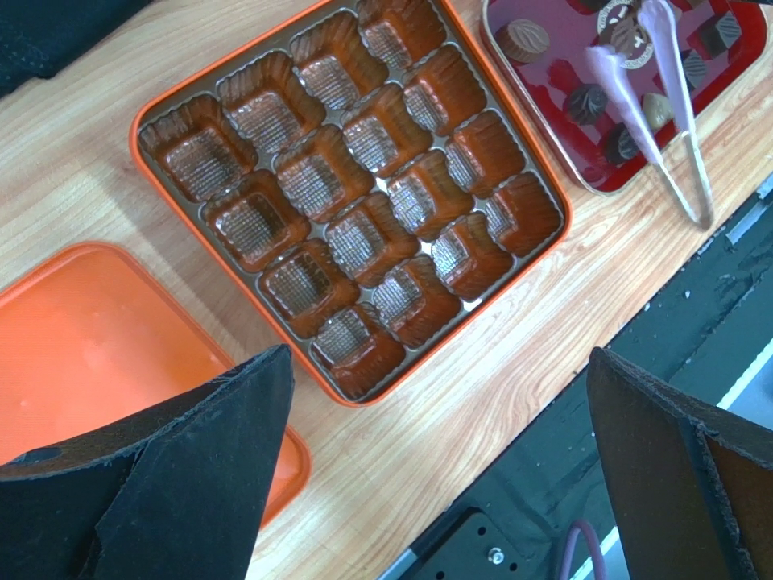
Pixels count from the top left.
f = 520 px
- If the goal is to get the orange lid @ (82, 347) nearer the photo's vertical midline, should I tap its left or right side?
- Left.
- If the robot was trying to centre the orange lid @ (82, 347), did its aim overshoot to the right?
- Yes.
